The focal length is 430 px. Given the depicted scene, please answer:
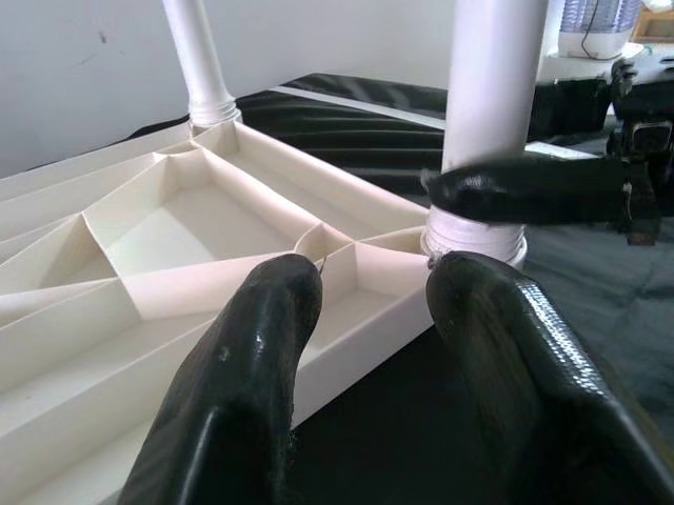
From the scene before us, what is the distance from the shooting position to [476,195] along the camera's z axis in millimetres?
176

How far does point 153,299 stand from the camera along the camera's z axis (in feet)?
0.786

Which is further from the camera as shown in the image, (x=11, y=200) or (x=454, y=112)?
(x=11, y=200)

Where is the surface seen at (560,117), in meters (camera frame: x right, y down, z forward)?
(0.109, -0.068, 0.213)

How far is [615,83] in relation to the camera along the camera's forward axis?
19.2 centimetres

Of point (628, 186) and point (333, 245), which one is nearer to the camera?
point (628, 186)

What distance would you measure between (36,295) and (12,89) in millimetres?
270

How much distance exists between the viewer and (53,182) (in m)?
0.326

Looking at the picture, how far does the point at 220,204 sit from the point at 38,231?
0.399 ft

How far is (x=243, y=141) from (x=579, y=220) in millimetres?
290

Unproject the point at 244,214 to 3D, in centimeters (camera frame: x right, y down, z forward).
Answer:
(-7.2, -2.8, 31.2)

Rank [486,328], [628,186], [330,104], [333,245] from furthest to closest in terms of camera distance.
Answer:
[330,104] > [333,245] > [628,186] > [486,328]

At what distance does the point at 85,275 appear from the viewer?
263mm

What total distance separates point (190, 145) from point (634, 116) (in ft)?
1.051

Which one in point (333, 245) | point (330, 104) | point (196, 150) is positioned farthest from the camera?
point (330, 104)

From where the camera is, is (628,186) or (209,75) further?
(209,75)

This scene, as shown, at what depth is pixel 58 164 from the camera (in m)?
0.326

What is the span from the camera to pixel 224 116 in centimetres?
39.4

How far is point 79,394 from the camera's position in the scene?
0.180 meters

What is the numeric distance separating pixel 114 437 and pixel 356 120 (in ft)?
1.280

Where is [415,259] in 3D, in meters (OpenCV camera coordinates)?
(0.037, 0.004, 0.223)

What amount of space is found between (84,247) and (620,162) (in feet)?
0.986

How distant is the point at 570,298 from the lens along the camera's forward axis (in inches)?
9.80
